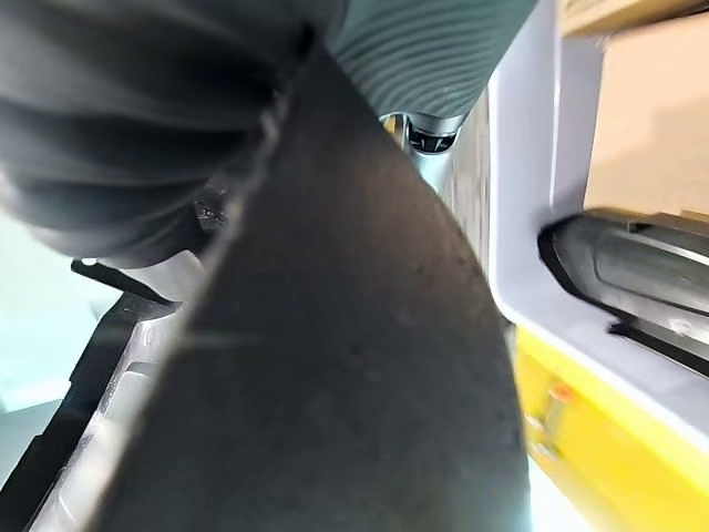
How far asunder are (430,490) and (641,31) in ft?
1.498

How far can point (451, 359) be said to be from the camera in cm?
6.5

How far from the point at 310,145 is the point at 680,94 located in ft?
1.352

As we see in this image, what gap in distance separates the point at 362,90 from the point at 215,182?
38 mm

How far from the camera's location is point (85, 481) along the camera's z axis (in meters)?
0.198

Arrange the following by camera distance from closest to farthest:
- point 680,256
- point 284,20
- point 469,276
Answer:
1. point 284,20
2. point 469,276
3. point 680,256

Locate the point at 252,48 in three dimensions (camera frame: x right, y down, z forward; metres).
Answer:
(-0.013, -0.037, 0.055)

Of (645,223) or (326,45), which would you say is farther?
(645,223)

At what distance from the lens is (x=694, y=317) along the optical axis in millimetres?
342

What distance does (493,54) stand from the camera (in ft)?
0.252

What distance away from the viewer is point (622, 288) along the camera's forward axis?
40.9 centimetres

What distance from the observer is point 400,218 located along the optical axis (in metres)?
0.068

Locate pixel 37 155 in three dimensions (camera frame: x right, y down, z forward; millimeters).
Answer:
(-52, -22, 61)

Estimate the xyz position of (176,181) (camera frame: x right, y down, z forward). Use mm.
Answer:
(-34, -21, 73)

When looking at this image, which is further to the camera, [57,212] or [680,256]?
[680,256]

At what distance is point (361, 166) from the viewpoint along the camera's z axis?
66mm

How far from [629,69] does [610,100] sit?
32 millimetres

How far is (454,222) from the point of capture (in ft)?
0.253

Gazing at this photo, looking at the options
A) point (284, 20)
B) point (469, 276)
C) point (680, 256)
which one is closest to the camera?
point (284, 20)

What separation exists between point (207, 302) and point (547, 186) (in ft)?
1.676

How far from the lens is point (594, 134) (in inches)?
15.79

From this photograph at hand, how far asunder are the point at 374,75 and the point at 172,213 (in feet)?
0.216

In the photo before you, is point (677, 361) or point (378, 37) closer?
point (378, 37)
